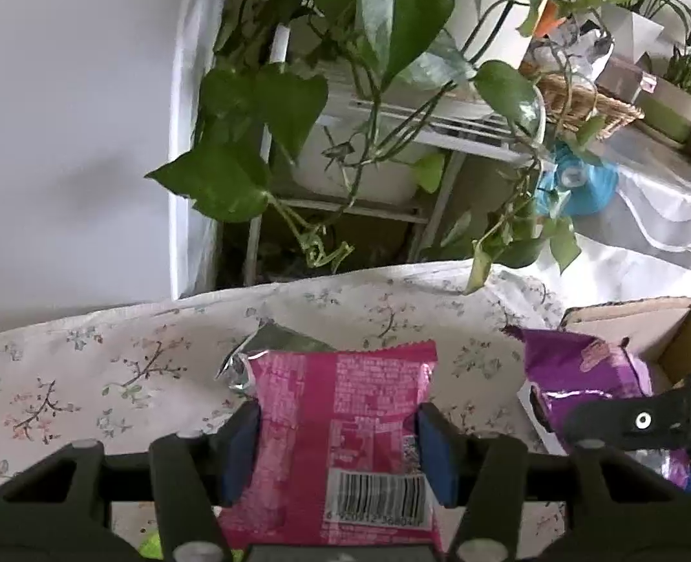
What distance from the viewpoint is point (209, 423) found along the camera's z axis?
290mm

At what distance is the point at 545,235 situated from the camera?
0.418 m

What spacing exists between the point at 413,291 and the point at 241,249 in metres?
0.297

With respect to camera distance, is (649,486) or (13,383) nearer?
(649,486)

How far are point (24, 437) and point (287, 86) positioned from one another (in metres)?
0.289

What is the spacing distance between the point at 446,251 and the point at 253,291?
0.223 metres

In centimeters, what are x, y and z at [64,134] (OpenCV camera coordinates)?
(-18.5, -9.8, 26.8)

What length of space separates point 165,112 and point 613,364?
10.97 inches

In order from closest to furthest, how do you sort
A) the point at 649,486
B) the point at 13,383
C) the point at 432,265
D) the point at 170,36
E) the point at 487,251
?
1. the point at 649,486
2. the point at 170,36
3. the point at 13,383
4. the point at 487,251
5. the point at 432,265

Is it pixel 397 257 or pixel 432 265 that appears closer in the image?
pixel 432 265

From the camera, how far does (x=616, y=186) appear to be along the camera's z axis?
47.9 cm

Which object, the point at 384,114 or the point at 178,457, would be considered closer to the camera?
the point at 178,457

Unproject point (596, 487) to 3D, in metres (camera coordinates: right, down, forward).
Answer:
(0.045, 0.036, 0.072)

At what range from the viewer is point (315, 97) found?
0.974ft

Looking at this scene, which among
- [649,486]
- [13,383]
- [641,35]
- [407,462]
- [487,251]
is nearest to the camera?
[649,486]

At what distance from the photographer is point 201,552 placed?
5.8cm

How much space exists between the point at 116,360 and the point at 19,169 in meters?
0.157

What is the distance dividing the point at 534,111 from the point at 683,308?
0.771 ft

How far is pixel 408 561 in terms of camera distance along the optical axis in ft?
0.187

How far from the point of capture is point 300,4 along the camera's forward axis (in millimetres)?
357

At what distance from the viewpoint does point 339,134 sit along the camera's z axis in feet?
1.117

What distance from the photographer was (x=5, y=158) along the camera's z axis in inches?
10.59

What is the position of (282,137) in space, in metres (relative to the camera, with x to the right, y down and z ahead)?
(-0.040, -0.092, 0.298)
